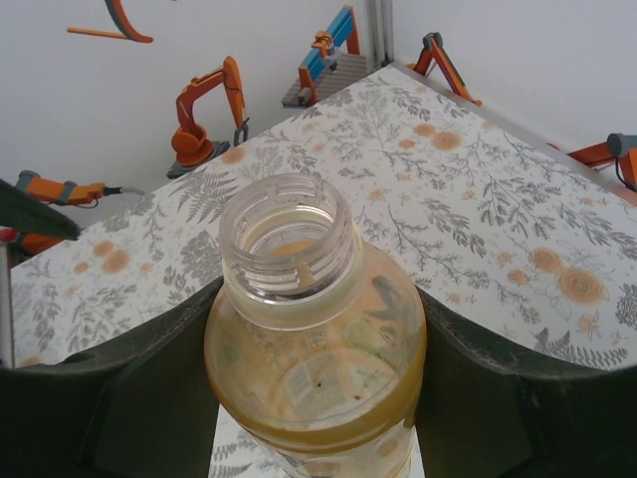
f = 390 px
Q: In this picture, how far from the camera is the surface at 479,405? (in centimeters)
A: 7.5
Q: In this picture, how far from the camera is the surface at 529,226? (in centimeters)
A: 44.9
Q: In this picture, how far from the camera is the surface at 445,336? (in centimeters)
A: 9.5
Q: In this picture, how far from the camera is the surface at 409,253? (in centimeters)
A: 45.9
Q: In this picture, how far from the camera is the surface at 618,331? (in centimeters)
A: 36.2
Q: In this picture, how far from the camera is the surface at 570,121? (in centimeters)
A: 50.4
